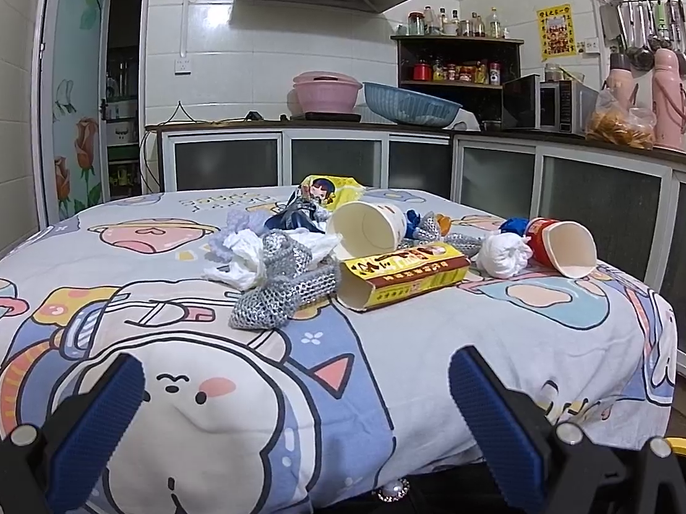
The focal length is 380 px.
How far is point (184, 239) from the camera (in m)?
0.49
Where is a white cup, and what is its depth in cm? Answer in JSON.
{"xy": [370, 227], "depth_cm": 36.0}
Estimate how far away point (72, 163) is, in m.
2.08
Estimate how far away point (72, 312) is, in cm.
26.3
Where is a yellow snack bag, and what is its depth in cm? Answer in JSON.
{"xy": [332, 192], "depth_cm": 53.2}
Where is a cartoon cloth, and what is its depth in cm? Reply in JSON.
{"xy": [253, 426], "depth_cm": 18.7}
